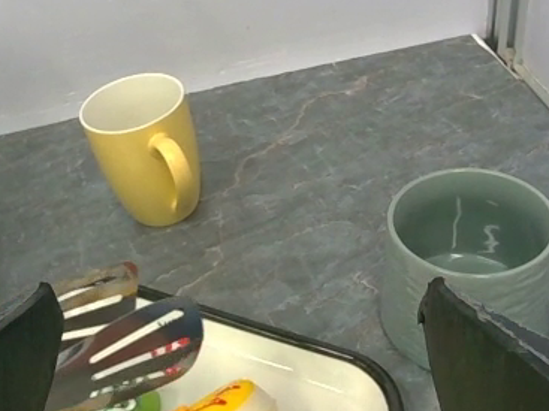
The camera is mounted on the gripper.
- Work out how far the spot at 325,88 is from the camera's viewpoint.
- 644 millimetres
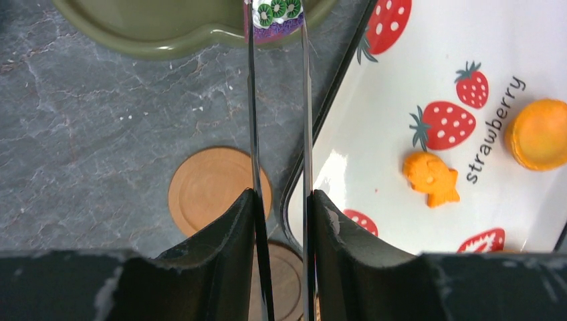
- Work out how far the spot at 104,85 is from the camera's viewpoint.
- 242 millimetres
